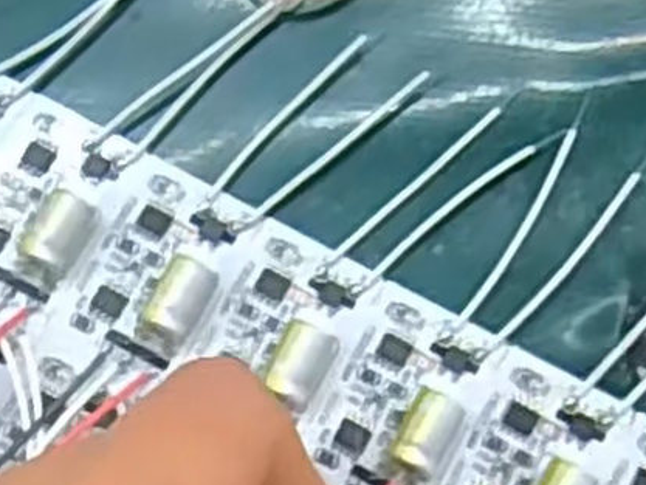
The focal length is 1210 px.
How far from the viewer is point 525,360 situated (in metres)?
0.199

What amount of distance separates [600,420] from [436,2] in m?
0.078

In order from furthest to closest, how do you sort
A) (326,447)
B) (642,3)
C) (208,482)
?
(642,3) > (326,447) > (208,482)

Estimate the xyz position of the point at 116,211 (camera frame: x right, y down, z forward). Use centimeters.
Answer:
(-3.5, -0.5, 20.2)

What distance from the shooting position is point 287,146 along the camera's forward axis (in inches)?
8.13

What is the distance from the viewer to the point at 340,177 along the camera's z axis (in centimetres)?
20.7

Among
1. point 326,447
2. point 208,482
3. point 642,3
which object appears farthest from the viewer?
point 642,3

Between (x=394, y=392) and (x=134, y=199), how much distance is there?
0.054m

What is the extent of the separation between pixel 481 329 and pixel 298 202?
37 mm

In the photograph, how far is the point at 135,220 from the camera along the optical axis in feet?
0.661

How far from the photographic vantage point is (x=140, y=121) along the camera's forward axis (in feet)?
0.678

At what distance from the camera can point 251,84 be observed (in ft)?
0.693

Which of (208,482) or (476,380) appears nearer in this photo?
(208,482)

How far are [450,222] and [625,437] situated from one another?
0.045 meters

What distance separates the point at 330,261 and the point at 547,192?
0.039 meters

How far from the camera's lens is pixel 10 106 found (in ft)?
0.671

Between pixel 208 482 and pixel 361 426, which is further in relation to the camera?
pixel 361 426

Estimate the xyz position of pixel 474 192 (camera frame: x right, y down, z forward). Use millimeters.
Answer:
(26, -8, 206)

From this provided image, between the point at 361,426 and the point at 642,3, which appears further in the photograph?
the point at 642,3

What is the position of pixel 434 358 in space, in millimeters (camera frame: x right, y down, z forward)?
(18, 19, 199)

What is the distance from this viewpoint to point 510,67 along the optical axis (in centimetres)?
21.2

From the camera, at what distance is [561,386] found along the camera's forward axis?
0.650ft

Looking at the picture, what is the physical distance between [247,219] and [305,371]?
29 millimetres
